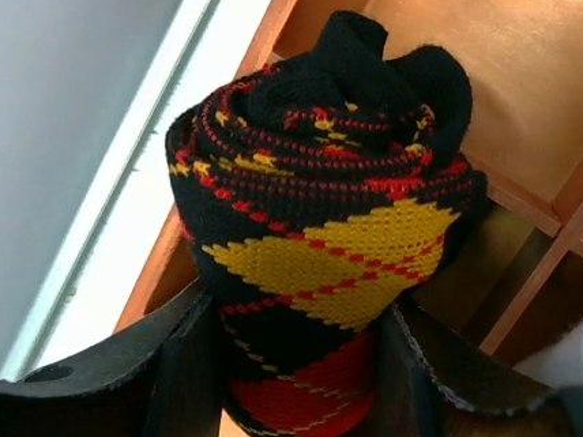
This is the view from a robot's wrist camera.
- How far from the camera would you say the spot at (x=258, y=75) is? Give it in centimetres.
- 11.4 centimetres
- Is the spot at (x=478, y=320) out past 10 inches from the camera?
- no
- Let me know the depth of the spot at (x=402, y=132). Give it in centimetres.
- 10.2 centimetres
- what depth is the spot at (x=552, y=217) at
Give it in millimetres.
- 118 millimetres
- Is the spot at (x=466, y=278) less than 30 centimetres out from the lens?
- yes
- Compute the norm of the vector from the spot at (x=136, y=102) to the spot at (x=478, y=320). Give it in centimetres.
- 16.6 centimetres
